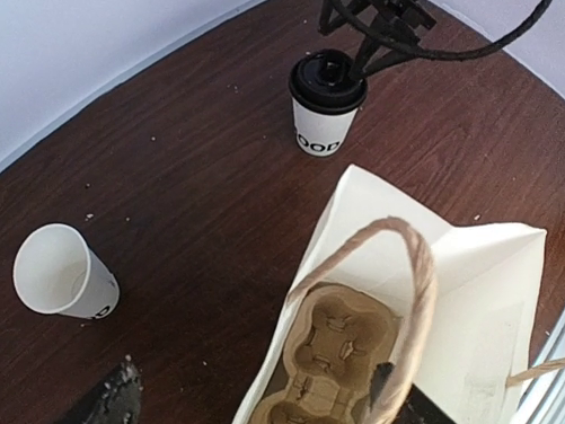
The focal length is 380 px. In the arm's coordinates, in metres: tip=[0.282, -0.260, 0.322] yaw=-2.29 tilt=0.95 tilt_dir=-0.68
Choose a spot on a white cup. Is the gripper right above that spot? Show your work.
White cup: pixel (59, 276)
Where the gripper would land: (268, 387)
Gap right in the image ≈ -0.226 m
Gap up in the image ≈ 0.101 m
Image right, in the arm's axes = (cos(yaw), sin(yaw)) = (cos(-2.29), sin(-2.29)) = (-0.659, -0.752)
Image up, in the arm's axes = (-sin(yaw), cos(yaw)) = (0.752, -0.659)
Move = gap right · image right + gap up · image up = -0.226 · (-0.659, -0.752) + 0.101 · (0.752, -0.659) = (0.225, 0.103) m
New position = tip + move = (0.282, -0.260) + (0.225, 0.103) = (0.507, -0.157) m
Length of the move = √(0.225² + 0.103²) = 0.247 m
Lined up (within 0.02 m)? 0.247 ≥ 0.02, so no
